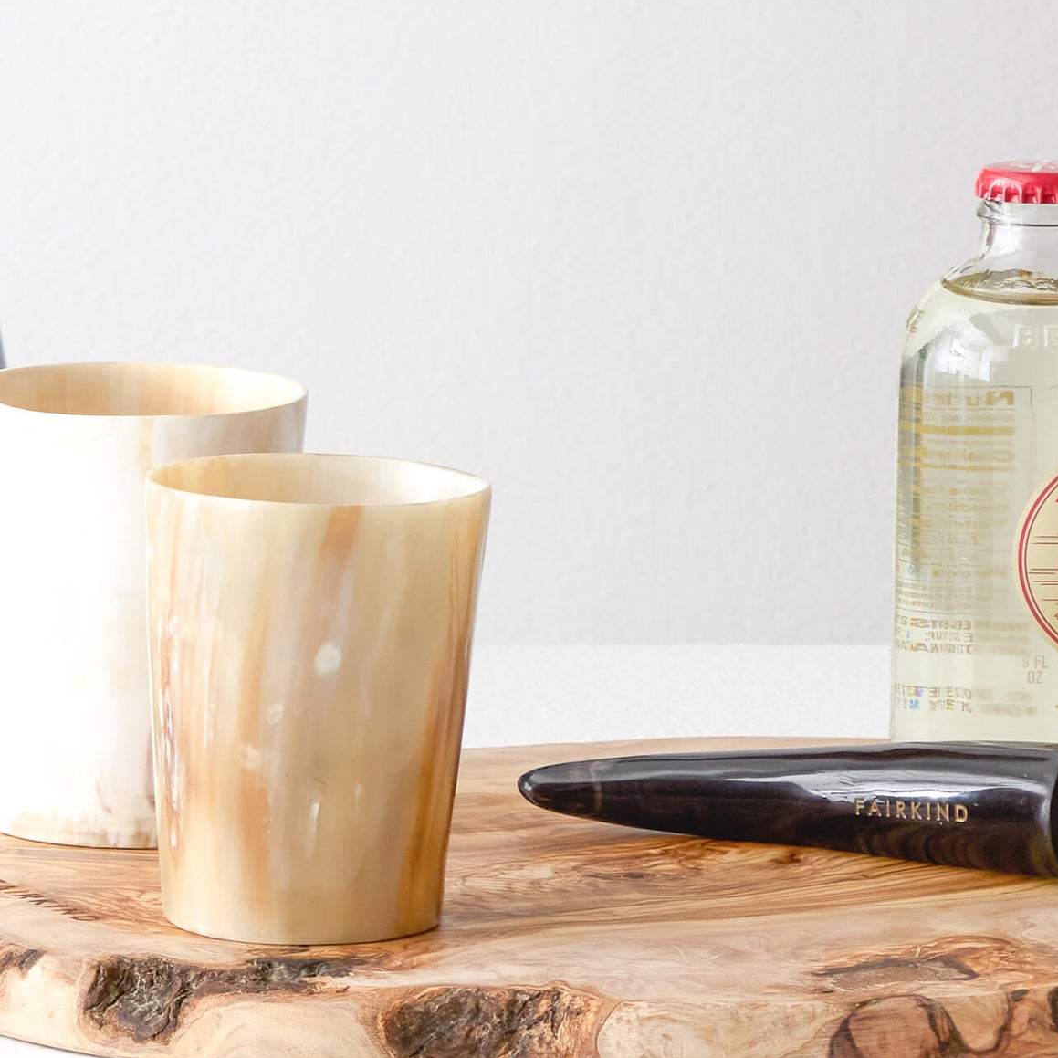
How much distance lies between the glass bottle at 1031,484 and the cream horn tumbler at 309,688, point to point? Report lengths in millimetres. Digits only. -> 210
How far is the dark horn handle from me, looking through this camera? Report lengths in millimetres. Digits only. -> 714
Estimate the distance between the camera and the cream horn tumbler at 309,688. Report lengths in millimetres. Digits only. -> 639
